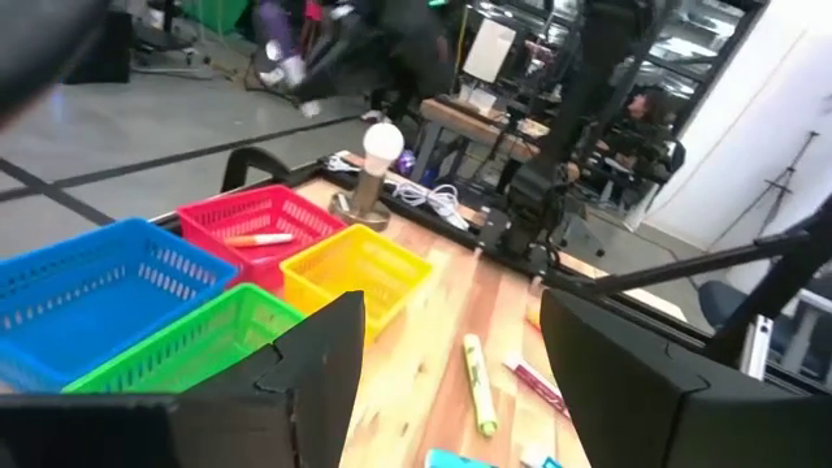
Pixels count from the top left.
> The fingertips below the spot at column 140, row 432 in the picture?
No
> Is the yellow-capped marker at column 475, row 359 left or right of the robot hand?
Right
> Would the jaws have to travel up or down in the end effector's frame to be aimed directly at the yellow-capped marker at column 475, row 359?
Down
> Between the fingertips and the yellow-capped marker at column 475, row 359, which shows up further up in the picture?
The fingertips
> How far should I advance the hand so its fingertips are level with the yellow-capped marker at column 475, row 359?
27.9 cm
